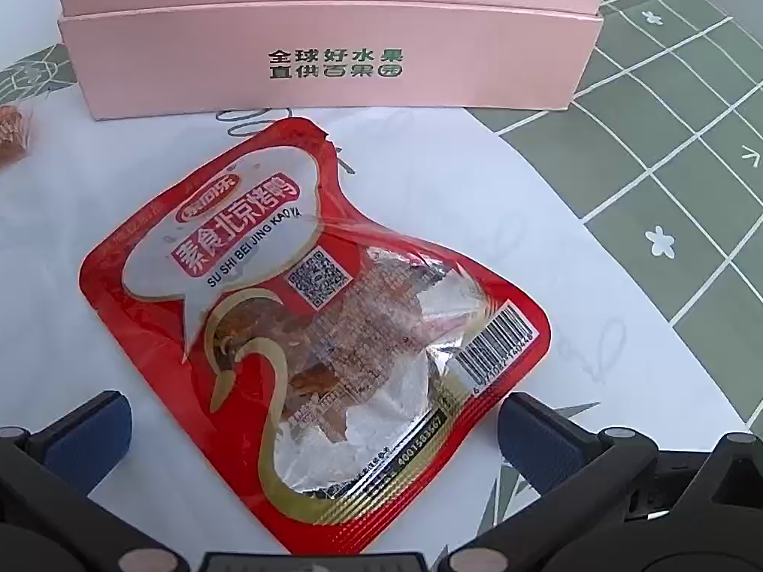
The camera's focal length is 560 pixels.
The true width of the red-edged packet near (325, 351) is 82 mm.
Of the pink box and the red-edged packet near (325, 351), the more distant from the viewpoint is the pink box.
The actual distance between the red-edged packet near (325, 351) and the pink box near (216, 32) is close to 115 mm.
